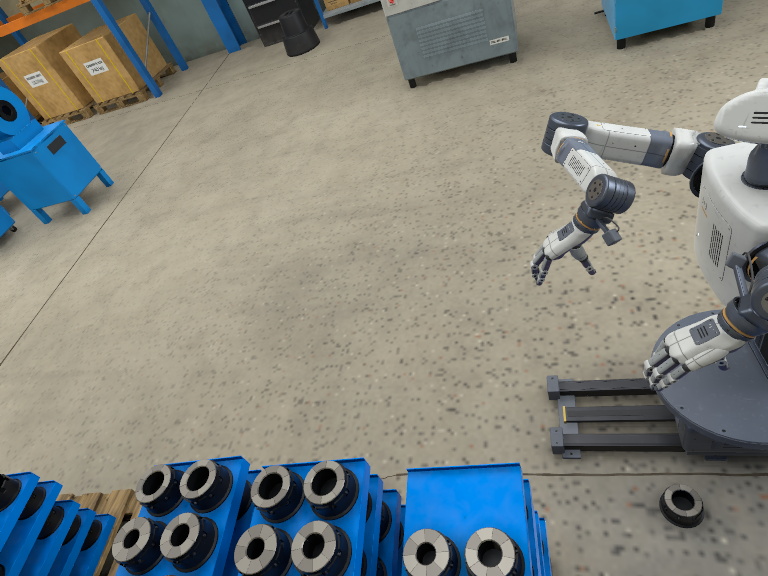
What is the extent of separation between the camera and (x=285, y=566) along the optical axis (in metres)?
0.993

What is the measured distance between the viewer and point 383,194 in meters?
3.153

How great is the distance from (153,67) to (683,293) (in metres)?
7.132

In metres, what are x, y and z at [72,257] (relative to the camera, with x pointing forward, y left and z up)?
(3.989, 2.489, 0.244)

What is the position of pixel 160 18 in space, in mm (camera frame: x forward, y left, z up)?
(6937, 3106, 3746)

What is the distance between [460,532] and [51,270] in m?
4.086

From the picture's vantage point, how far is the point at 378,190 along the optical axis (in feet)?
10.515

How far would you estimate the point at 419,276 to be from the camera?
99.21 inches

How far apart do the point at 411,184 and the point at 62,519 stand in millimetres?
2393

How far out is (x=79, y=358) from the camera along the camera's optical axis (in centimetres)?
298.7

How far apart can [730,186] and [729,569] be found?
3.398 feet

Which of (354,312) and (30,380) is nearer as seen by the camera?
(354,312)

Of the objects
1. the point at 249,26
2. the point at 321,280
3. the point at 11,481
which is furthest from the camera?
the point at 249,26

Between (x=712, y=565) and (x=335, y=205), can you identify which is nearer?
(x=712, y=565)

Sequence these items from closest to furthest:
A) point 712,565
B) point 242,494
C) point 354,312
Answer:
1. point 242,494
2. point 712,565
3. point 354,312

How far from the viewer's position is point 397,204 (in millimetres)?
3026

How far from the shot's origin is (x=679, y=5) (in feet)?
10.423

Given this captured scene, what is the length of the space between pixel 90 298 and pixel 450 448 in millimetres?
2830

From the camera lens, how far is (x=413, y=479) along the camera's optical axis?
3.751 feet

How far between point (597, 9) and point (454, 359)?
3.495 meters

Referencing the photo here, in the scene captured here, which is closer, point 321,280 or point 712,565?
point 712,565

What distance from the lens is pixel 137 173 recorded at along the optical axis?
15.814ft

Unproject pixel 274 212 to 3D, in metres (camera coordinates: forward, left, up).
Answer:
(3.442, 0.755, 0.521)
